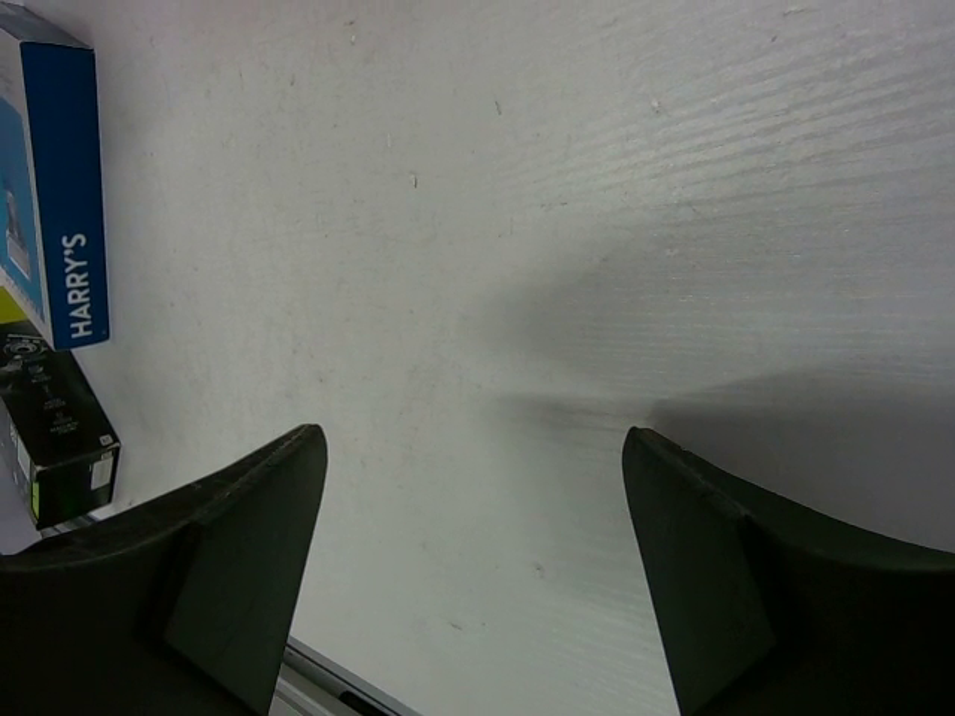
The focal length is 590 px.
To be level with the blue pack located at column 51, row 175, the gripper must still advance 0.21 metres.
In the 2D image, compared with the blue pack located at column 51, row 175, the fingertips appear lower.
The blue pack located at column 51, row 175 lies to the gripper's left.
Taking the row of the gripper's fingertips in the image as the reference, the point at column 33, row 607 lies below it.
